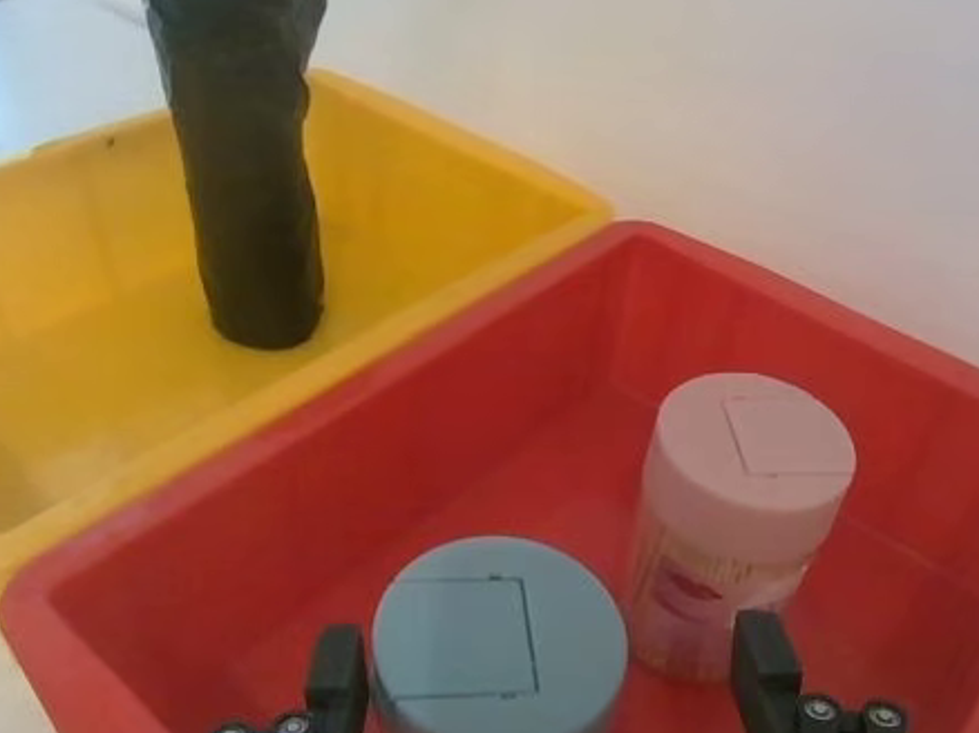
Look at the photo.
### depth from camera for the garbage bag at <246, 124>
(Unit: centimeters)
29 cm

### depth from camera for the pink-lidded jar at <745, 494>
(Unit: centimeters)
21 cm

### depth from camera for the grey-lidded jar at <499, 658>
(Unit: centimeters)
16 cm

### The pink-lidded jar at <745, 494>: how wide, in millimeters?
47 mm

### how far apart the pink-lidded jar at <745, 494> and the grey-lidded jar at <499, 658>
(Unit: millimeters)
82 mm

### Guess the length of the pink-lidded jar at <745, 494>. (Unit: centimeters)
9 cm

